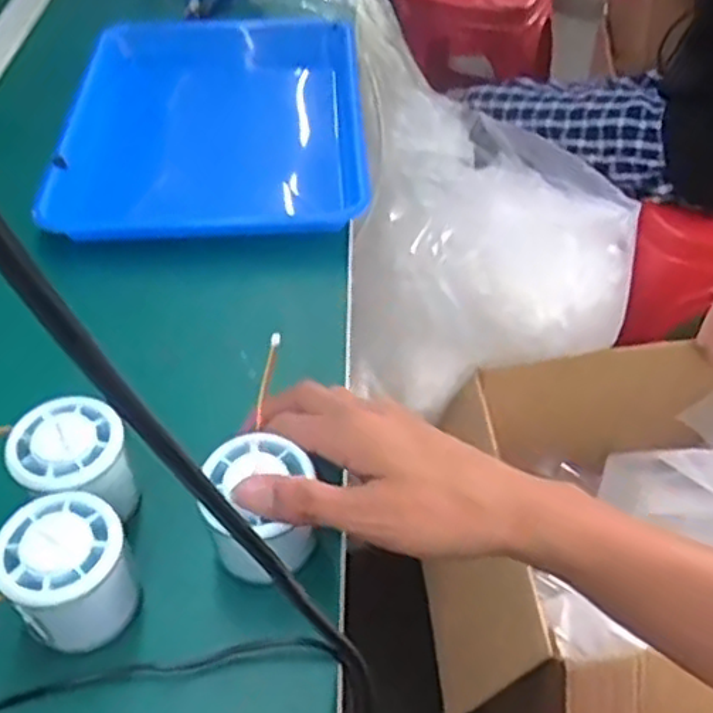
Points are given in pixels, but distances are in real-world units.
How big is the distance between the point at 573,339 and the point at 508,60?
0.967 metres

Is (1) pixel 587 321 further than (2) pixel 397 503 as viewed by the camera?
Yes

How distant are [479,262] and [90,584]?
567mm

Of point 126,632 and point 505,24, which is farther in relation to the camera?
point 505,24

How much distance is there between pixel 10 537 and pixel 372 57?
671 mm

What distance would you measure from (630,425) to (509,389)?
16.3cm

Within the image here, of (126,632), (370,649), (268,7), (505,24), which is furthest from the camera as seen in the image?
(505,24)

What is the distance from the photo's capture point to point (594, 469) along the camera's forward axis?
1065 mm

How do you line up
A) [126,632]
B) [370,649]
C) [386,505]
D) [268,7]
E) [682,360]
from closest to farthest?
[386,505] < [126,632] < [268,7] < [682,360] < [370,649]

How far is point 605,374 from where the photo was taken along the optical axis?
1.023m

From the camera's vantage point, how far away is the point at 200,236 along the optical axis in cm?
62.0

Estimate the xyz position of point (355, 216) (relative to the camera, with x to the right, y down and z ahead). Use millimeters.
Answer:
(-1, -108, 627)

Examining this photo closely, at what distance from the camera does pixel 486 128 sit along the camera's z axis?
1.103m

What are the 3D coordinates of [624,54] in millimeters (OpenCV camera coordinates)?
(515, -580, 1554)

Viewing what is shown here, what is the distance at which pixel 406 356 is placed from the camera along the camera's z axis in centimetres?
90.4

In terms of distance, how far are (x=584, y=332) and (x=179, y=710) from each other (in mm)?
642

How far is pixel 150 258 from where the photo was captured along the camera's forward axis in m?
0.614

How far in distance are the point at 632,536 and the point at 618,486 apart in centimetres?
65.5

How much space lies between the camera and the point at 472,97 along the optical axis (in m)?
1.301

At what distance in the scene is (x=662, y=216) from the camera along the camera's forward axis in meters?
1.043

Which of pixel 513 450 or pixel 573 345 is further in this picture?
pixel 513 450

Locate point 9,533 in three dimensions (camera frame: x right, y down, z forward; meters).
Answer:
(-0.162, 0.083, 0.382)

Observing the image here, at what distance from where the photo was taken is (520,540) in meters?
0.372
